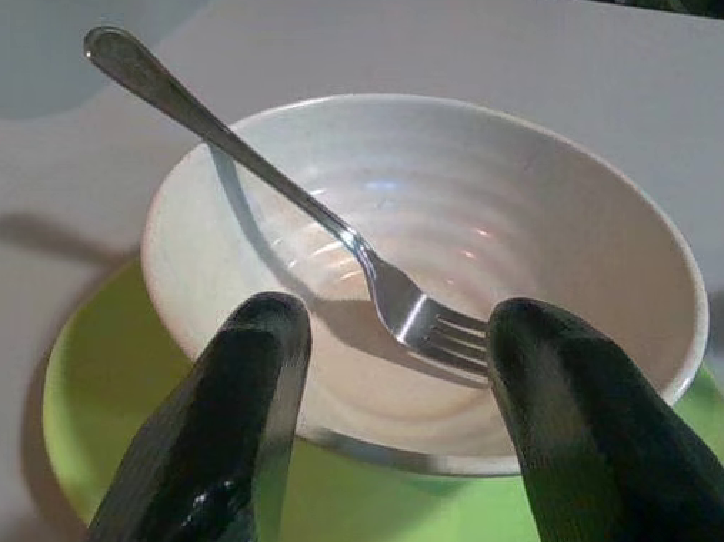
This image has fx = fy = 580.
1. What's the range from the camera to pixel <676, 330>? No need to be exact.
6 inches, roughly.
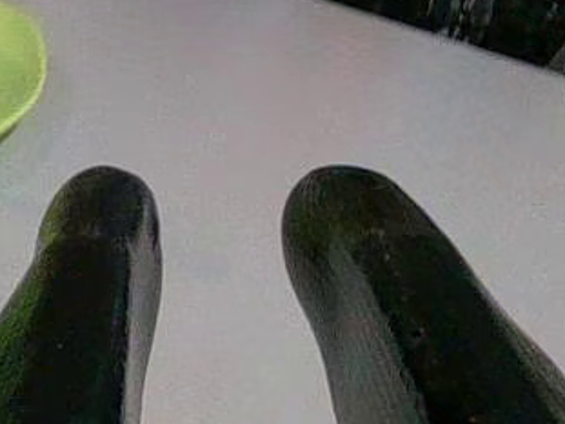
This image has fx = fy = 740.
2. What's the range from the camera to pixel <436, 341>? No need to be exact.
3 inches, roughly.
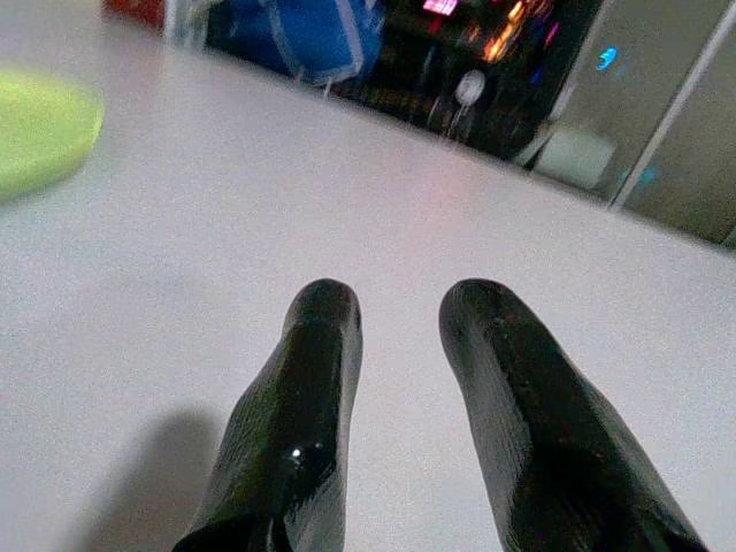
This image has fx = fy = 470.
3. What's the range from the camera to pixel <220, 299>? No need to be exact.
7 inches, roughly.
